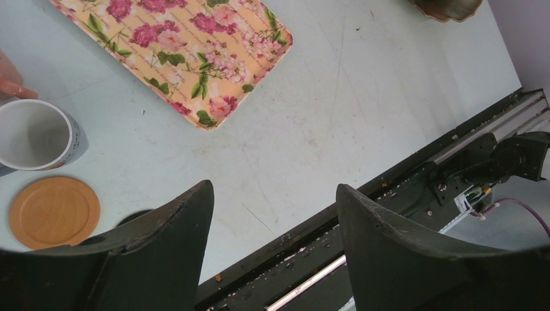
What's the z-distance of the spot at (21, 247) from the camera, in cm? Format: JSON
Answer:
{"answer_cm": 32.3}
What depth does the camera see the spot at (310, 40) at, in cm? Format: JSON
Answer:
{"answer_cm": 46.9}
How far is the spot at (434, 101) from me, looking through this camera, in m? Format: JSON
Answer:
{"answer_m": 0.549}
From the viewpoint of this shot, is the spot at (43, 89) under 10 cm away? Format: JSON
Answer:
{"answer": false}
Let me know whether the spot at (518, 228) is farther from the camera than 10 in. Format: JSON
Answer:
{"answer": true}
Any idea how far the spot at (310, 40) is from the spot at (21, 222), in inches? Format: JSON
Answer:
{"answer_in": 18.5}
